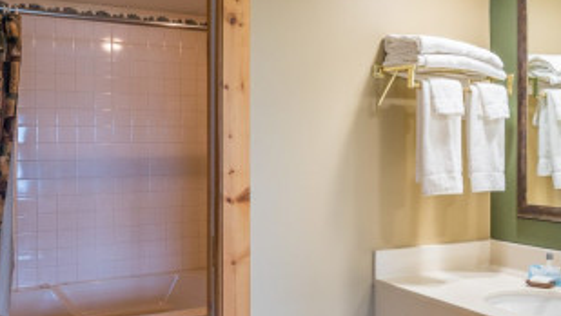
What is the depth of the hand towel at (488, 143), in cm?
222.9
